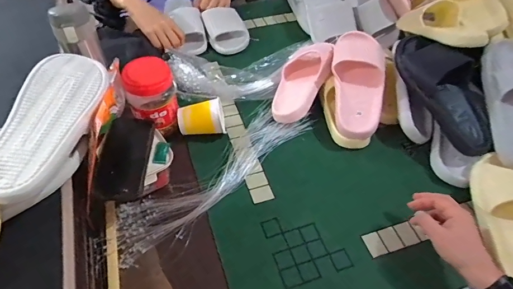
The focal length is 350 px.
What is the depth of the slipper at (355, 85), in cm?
72.1
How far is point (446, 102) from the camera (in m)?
0.646
